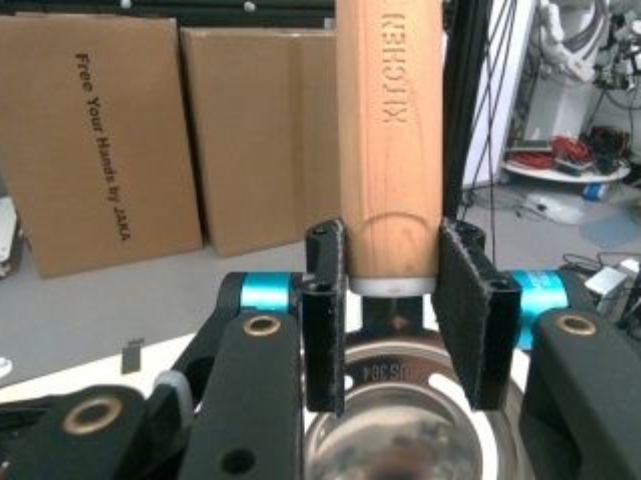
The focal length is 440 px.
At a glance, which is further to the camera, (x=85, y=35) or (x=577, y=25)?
(x=577, y=25)

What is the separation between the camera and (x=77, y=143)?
62.73 inches

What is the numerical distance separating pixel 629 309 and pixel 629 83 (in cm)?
156.2

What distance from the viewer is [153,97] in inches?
63.97

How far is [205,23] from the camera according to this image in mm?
1674

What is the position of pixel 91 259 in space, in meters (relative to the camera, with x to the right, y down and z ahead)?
(-0.916, 0.077, 1.796)

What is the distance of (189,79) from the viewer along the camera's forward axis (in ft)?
5.302

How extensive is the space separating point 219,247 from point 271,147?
0.481m

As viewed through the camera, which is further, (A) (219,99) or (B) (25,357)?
(A) (219,99)

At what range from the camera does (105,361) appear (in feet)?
1.765

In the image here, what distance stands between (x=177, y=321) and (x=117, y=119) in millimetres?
760

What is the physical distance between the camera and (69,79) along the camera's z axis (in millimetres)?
1498

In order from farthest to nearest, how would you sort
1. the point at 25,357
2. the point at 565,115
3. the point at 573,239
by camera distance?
the point at 565,115 > the point at 573,239 > the point at 25,357

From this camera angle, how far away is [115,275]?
1797 mm

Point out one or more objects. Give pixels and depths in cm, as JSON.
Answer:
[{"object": "handle", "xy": [389, 129], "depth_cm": 9.9}]

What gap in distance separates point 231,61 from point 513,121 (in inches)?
74.59

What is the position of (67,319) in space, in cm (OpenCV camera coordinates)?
(-88.0, 27.6, 156.5)

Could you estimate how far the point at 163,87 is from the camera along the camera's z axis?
5.335ft
